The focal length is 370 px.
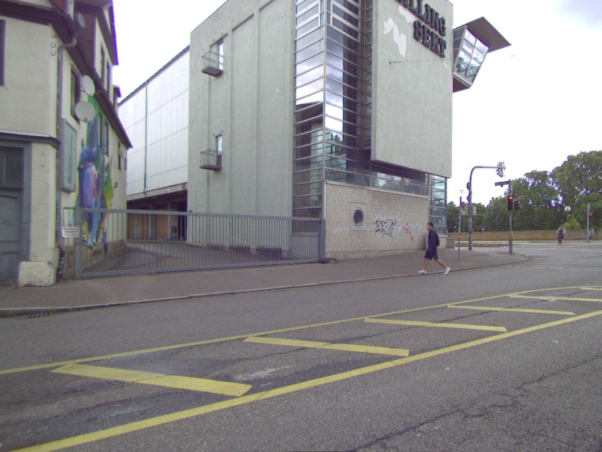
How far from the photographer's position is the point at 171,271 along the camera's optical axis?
12463mm

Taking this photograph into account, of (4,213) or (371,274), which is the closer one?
(4,213)

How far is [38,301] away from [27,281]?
84.9 inches

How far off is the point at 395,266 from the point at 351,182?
6.06 metres

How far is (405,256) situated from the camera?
17697mm

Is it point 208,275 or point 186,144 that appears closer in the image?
point 208,275

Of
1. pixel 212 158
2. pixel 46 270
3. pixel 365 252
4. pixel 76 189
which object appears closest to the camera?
pixel 46 270

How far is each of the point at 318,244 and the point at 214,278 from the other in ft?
24.3

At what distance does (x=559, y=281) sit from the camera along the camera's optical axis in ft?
30.9

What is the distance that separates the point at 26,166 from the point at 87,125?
532 centimetres

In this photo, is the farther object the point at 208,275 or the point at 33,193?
the point at 208,275

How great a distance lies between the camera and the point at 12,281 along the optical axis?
380 inches

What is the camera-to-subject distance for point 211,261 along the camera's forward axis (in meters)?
15.5

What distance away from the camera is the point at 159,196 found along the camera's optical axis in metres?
42.3

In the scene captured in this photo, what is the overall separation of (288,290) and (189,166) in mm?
21072

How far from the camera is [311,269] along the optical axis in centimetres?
1337

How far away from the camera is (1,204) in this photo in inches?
387

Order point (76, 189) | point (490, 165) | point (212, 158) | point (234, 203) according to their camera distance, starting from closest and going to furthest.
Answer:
1. point (76, 189)
2. point (234, 203)
3. point (212, 158)
4. point (490, 165)

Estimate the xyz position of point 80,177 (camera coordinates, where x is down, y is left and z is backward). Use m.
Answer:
(-1.63, 7.67, -13.48)

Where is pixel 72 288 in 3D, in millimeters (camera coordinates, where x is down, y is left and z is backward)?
(1437, 5425, -9195)

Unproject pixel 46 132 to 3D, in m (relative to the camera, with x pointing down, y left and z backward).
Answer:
(-2.31, 6.52, -10.00)

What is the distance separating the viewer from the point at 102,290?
9.07m

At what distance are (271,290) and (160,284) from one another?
9.77 ft
